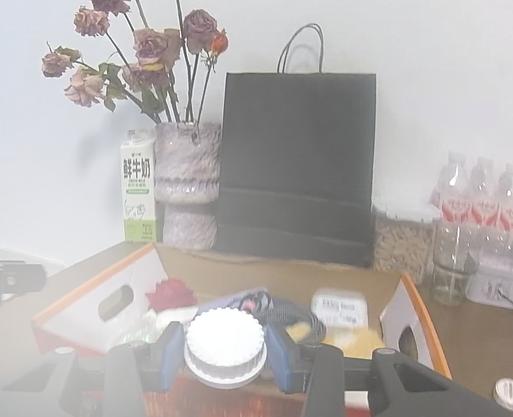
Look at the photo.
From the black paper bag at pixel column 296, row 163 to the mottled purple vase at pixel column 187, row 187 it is 7.6 inches.
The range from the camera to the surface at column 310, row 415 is 2.2 inches.
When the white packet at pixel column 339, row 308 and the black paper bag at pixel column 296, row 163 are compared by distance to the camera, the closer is the white packet.
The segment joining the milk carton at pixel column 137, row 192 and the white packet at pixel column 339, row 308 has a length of 18.4 inches.
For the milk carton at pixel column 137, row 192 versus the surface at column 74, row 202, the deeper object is the surface at column 74, row 202.
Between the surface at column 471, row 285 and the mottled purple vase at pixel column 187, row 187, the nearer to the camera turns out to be the surface at column 471, row 285.
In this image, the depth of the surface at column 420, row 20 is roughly 19.7 inches.
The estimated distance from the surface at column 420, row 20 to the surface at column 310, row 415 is 26.3 inches.
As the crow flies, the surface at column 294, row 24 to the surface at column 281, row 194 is 13.4 inches.
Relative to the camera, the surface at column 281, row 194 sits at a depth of 21.2 inches.
